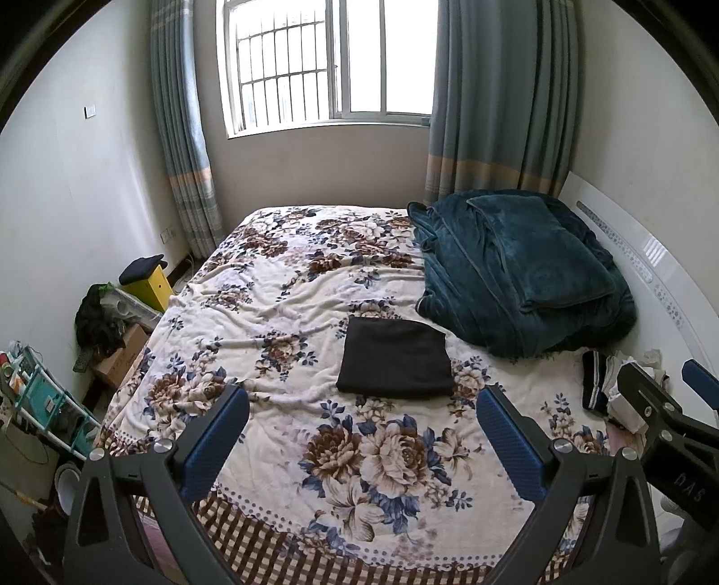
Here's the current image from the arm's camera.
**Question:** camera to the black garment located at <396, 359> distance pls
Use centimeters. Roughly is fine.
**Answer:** 75 centimeters.

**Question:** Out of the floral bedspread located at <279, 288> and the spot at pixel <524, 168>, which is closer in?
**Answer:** The floral bedspread located at <279, 288> is closer to the camera.

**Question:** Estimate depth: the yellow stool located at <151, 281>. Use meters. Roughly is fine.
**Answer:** I'd estimate 1.34 meters.

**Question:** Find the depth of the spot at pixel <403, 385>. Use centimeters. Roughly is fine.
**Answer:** Roughly 69 centimeters.

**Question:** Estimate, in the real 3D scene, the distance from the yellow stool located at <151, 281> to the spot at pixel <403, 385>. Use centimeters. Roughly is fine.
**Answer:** Roughly 158 centimeters.

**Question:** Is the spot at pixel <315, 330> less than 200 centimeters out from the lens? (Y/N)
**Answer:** Y.

